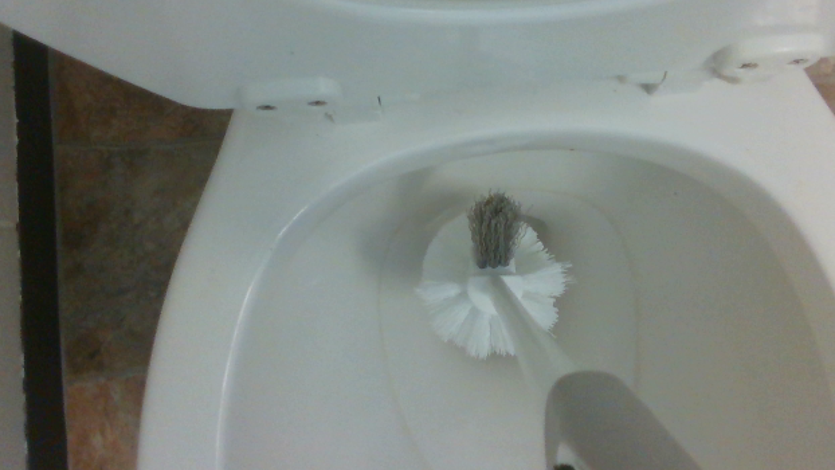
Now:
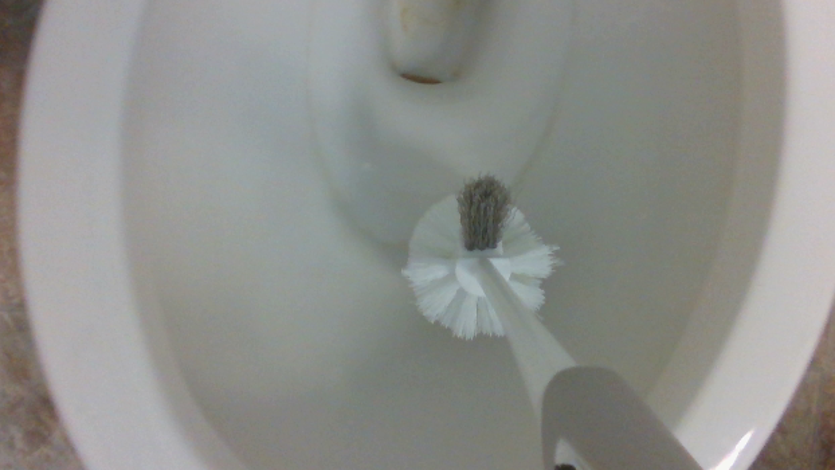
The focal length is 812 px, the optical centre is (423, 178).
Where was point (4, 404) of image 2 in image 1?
out of view
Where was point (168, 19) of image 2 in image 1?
[250, 422]
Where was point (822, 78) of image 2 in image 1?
out of view
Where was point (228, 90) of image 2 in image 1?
[316, 433]
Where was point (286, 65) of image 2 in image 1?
[365, 375]
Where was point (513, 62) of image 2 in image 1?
[583, 306]
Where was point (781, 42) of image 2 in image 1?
out of view
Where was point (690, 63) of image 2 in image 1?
[762, 328]
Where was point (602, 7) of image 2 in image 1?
[658, 257]
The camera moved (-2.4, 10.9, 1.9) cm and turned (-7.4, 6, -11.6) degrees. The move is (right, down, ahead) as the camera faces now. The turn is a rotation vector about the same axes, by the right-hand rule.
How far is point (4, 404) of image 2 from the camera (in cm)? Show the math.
Same point in image 1: out of view, so can't triangulate
Depth ≈ 67.1 cm
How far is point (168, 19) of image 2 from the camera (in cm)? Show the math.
Same point in image 1: (250, 422)
Lens distortion: small
Without the rotation = (250, 422) rotated by (7.4, -6, 11.6) degrees = (129, 270)
Parallax in y = 270 - 19 = 251 px
Pixels from centre = 270 - 178 = 92 px
Depth = (focal length * move down - pixels from centre * move ahead) / parallax = (812 * 10.9 - 92 * 1.9) / 251 = (8850.8 - 174.8) / 251 = 8676 / 251 = 34.6 cm
